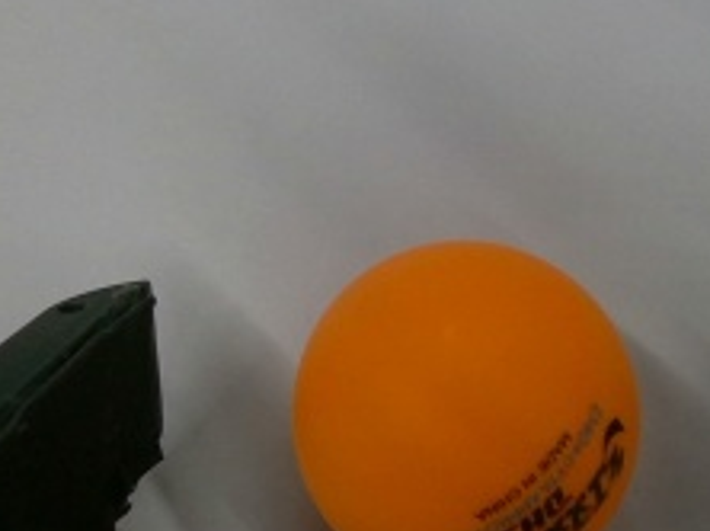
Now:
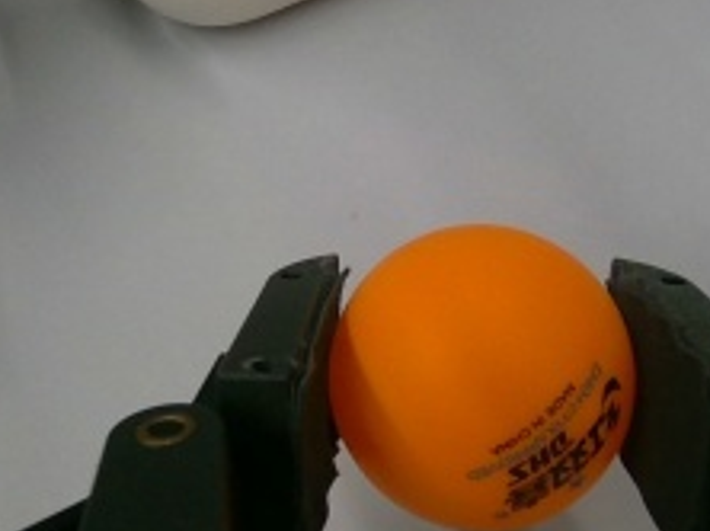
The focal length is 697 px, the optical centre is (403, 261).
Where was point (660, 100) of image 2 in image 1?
out of view
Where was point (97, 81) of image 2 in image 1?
out of view
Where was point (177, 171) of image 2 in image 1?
out of view
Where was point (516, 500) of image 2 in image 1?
on the gripper
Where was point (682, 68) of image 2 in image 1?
out of view
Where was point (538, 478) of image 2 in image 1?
on the gripper
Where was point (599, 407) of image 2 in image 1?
on the gripper
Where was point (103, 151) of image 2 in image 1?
out of view
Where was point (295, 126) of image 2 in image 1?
out of view
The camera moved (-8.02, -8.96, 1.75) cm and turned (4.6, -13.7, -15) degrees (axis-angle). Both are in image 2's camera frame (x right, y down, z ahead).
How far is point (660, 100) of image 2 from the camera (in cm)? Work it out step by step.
In image 1: out of view, so can't triangulate
Estimated depth ≈ 17.3 cm
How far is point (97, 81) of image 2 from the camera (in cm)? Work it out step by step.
In image 1: out of view, so can't triangulate
Estimated depth ≈ 20.0 cm
